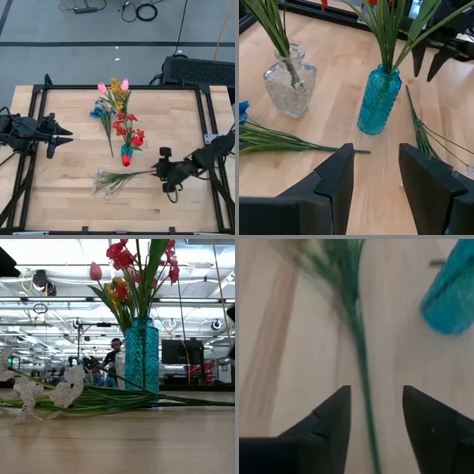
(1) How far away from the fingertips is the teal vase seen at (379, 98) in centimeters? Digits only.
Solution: 24
